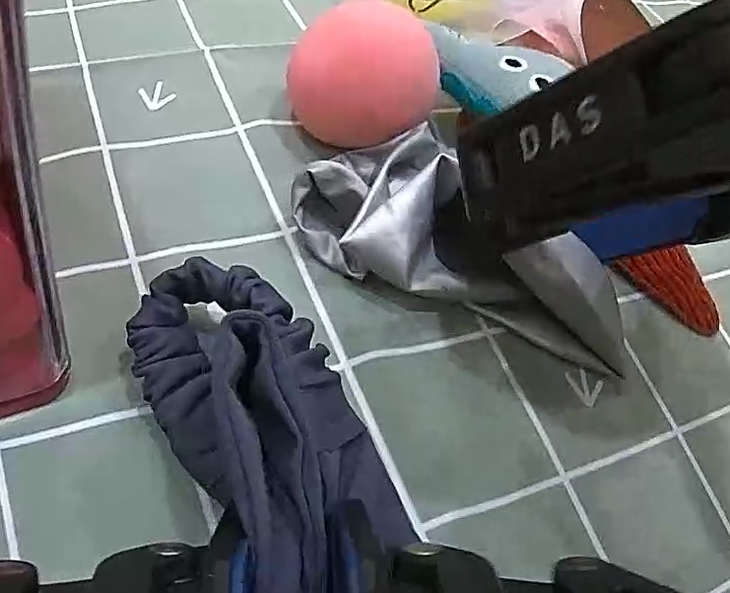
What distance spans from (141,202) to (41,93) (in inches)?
2.65

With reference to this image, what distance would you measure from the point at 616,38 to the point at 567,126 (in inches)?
6.79

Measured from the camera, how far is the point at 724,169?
0.12 metres

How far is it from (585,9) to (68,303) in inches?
8.63

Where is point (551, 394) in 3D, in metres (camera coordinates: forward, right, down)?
(0.205, 0.054, 0.027)

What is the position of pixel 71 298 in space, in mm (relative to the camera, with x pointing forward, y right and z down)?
(189, -79, 0)

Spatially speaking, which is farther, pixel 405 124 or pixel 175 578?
pixel 405 124

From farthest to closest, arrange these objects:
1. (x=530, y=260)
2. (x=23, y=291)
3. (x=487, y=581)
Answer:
(x=530, y=260)
(x=23, y=291)
(x=487, y=581)

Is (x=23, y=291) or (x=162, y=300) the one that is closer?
(x=23, y=291)

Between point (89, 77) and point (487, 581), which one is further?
point (89, 77)

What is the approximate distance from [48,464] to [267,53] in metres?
0.18

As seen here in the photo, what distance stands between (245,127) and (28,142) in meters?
0.13

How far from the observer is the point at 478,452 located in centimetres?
18.8

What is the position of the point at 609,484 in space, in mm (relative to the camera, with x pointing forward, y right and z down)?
(191, 68, 51)

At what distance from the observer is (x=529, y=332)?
8.31 inches

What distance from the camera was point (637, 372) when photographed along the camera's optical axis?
8.57 inches

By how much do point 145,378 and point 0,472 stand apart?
0.138 feet

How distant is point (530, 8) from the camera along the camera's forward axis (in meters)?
0.28

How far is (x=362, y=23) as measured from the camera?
0.739ft

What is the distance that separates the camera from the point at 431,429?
18.9cm

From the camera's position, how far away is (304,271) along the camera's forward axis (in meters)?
0.21

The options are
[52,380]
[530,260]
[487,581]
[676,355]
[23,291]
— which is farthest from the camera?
[676,355]

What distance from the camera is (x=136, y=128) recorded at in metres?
0.23
